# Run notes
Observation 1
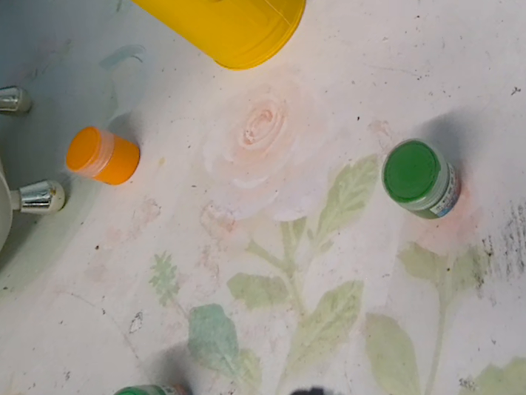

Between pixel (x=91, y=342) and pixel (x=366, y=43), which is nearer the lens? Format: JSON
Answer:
{"result": "pixel (x=366, y=43)"}
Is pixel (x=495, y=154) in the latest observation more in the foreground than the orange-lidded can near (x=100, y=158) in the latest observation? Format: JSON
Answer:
{"result": true}
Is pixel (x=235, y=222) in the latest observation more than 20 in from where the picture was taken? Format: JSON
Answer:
{"result": false}
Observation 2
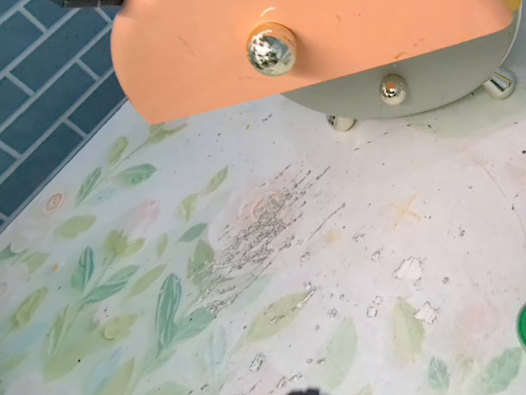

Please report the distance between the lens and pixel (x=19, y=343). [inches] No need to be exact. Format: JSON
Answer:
{"result_in": 23}
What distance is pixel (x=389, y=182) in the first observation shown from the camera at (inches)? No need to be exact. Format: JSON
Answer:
{"result_in": 10}
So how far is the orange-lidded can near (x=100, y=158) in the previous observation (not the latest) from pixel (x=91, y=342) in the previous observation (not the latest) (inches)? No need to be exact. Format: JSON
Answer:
{"result_in": 5}
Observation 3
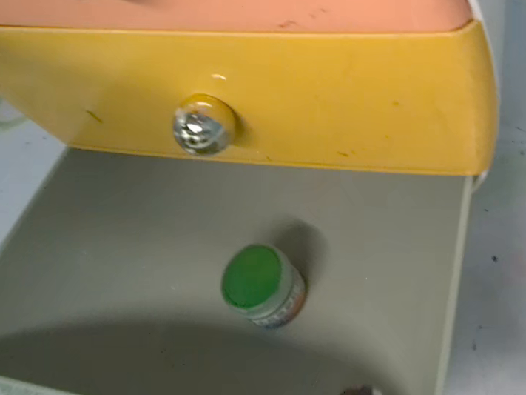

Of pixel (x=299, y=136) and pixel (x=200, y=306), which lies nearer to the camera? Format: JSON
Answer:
{"result": "pixel (x=299, y=136)"}
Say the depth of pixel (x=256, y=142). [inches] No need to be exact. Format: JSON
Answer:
{"result_in": 9}
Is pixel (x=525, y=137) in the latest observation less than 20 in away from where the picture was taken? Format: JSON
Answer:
{"result": true}
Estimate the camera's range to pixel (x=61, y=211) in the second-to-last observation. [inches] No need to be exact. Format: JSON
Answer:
{"result_in": 26}
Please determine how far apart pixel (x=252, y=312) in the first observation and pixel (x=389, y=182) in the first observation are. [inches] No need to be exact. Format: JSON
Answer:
{"result_in": 5}
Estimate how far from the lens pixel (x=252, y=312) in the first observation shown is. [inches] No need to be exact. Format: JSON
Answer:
{"result_in": 13}
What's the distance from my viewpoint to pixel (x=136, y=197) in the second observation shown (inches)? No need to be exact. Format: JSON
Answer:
{"result_in": 24}
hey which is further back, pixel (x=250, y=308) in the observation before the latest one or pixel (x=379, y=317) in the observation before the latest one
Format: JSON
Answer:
{"result": "pixel (x=250, y=308) in the observation before the latest one"}
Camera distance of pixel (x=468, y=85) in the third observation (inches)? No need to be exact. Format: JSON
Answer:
{"result_in": 6}
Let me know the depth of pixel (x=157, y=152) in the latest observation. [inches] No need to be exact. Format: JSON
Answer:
{"result_in": 11}
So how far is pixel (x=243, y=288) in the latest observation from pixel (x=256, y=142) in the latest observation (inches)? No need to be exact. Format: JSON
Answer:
{"result_in": 3}
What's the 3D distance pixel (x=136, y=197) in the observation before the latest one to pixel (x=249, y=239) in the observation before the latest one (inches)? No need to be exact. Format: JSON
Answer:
{"result_in": 7}
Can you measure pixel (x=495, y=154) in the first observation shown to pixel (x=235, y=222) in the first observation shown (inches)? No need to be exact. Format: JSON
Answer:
{"result_in": 7}
